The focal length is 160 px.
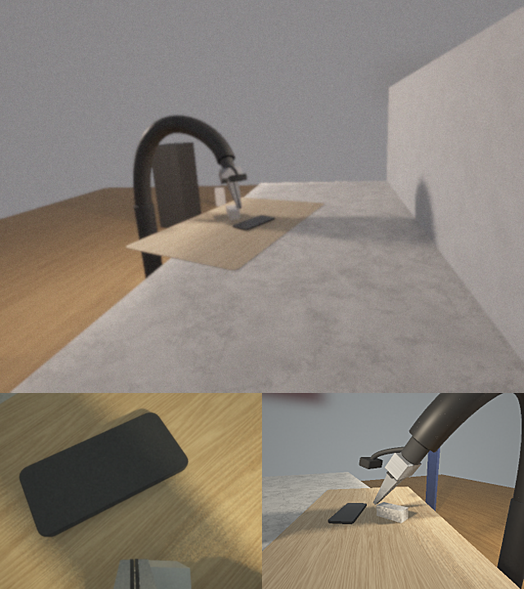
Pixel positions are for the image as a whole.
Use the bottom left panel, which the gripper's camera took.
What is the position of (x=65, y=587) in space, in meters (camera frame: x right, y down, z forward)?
(-0.055, 0.083, 0.130)

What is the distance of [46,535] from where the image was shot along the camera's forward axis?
13.6cm

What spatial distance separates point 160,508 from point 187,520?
27 millimetres

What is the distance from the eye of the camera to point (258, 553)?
13.4cm

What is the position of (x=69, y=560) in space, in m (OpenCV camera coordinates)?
(-0.055, 0.062, 0.137)

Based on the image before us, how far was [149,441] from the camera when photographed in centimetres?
16.1

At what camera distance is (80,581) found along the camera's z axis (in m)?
0.131

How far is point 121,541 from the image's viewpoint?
0.460 feet

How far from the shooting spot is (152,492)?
15.4 cm

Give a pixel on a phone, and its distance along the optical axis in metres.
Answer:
(100, 473), 0.152 metres

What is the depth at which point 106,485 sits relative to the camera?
0.148m

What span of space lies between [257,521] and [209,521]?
4.5 cm

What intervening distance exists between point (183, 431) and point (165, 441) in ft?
0.098

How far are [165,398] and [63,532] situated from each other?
186mm

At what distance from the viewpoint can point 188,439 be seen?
170 mm
